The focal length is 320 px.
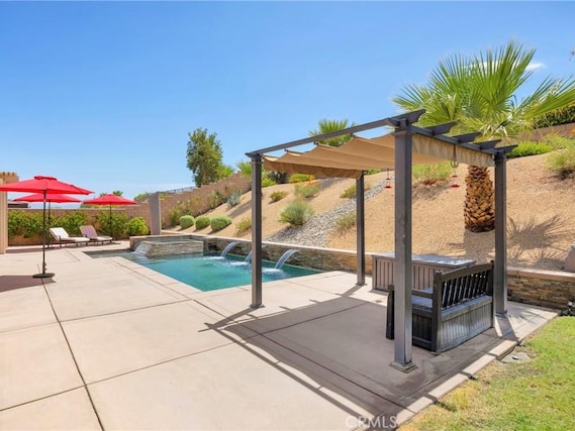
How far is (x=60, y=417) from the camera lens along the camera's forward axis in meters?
2.55

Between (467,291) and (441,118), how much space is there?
4410 millimetres

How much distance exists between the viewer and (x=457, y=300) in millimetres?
4186

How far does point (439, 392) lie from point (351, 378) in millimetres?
798

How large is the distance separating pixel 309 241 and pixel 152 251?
691 centimetres

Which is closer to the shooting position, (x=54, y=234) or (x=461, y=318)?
(x=461, y=318)

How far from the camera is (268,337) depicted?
4267 millimetres

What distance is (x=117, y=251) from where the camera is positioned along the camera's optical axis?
1441cm

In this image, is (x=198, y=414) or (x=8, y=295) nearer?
(x=198, y=414)

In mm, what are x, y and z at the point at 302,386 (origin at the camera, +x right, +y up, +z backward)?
(145, -1638, -3066)

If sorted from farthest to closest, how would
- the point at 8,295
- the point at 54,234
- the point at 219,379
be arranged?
the point at 54,234 → the point at 8,295 → the point at 219,379

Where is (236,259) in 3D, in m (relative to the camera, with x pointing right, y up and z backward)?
(-2.08, -1.83, -13.13)

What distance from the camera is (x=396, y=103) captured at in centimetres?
786

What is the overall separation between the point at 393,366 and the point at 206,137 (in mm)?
34716

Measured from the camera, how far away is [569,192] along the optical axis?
30.2 ft

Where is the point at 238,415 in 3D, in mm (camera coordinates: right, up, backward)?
(-395, -1626, -2591)

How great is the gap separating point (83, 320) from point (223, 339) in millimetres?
2432

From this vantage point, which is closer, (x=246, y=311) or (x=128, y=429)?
(x=128, y=429)

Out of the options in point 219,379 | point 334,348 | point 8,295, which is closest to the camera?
point 219,379

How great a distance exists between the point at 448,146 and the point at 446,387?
2869 millimetres

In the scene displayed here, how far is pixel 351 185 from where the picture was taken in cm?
1793

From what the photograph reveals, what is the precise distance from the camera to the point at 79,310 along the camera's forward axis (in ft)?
17.8

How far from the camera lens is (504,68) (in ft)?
22.1
